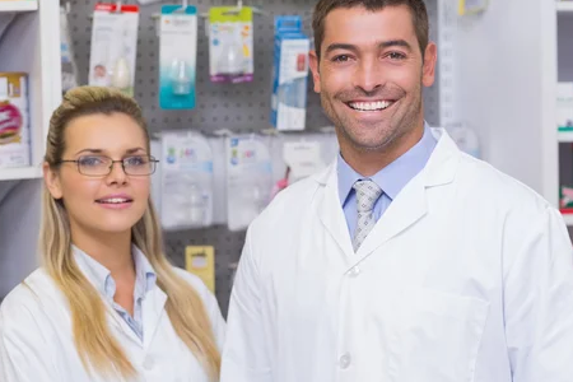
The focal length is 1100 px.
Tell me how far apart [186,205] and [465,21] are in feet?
3.87

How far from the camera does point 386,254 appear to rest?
6.80 ft

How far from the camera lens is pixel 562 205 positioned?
3511 millimetres

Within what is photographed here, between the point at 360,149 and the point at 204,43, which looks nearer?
the point at 360,149

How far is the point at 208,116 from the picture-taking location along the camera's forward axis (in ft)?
11.8

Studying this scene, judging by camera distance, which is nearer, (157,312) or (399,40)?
(399,40)

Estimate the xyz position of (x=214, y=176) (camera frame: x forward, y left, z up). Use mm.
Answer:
(3523, 229, 47)

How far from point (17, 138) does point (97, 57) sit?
1.38 feet

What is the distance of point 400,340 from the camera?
2.02 m

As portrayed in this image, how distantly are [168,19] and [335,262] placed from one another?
1.48 meters

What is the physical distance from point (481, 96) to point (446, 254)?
5.67 ft

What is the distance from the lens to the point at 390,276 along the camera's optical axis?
2056 mm

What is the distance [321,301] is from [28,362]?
27.4 inches

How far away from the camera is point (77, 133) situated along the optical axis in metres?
2.56

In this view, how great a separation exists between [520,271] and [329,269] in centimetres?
37

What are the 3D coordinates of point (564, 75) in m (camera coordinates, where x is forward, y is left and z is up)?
(3.99, -1.01, 0.42)

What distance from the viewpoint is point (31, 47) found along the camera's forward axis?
10.0ft

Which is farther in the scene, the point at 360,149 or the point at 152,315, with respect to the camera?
the point at 152,315

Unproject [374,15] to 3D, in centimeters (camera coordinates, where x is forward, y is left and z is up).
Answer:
(203, -16, 32)

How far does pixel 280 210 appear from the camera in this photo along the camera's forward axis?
7.61 feet

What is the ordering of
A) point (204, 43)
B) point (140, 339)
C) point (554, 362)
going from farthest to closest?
point (204, 43), point (140, 339), point (554, 362)

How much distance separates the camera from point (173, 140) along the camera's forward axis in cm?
338

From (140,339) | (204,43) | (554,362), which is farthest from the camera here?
(204,43)
